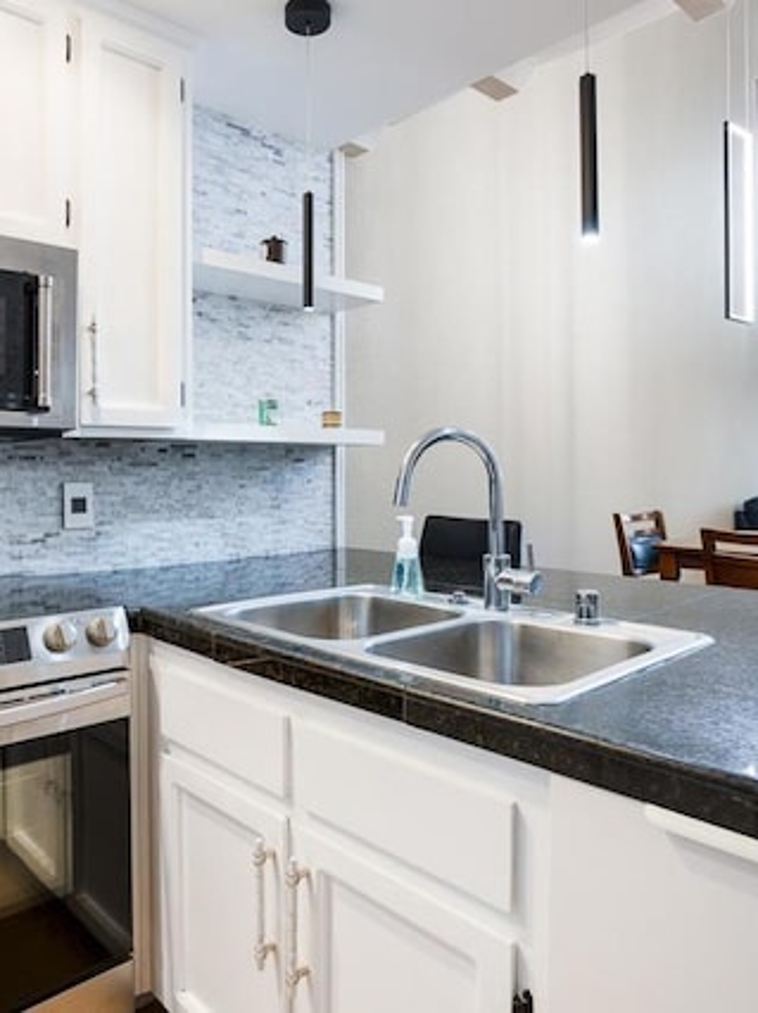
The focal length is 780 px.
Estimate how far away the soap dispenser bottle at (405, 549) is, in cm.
178.5
